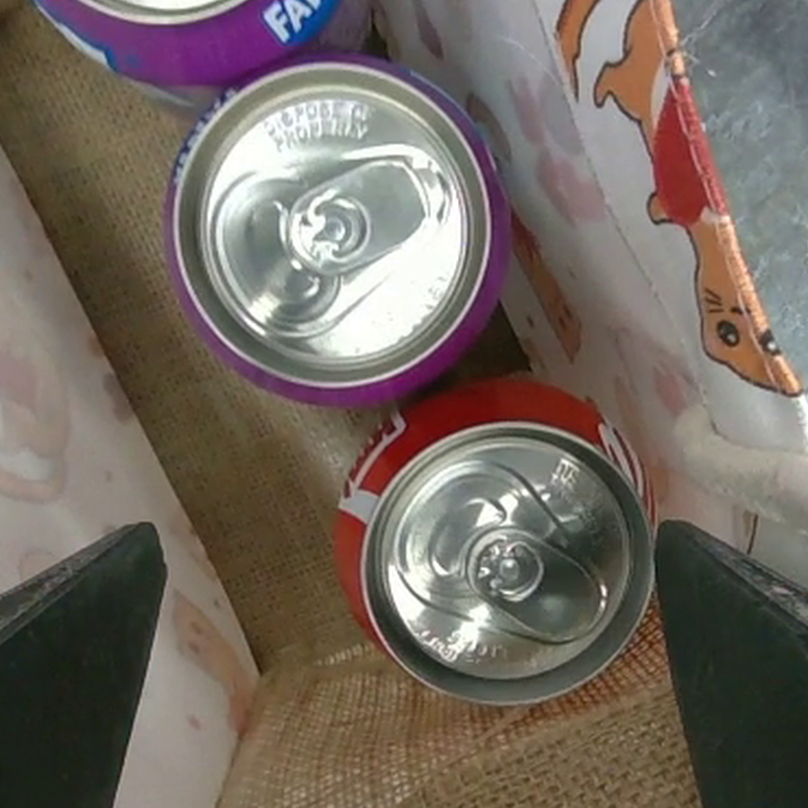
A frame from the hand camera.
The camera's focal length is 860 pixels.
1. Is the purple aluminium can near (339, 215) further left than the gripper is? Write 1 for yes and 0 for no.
1
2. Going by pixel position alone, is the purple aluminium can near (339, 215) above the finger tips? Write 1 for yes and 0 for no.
1.
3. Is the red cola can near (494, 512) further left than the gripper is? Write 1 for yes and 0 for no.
0
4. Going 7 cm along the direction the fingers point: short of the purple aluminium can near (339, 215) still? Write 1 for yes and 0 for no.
0
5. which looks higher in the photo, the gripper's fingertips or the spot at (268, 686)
The gripper's fingertips.
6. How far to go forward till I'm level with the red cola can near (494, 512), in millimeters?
About 6 mm.
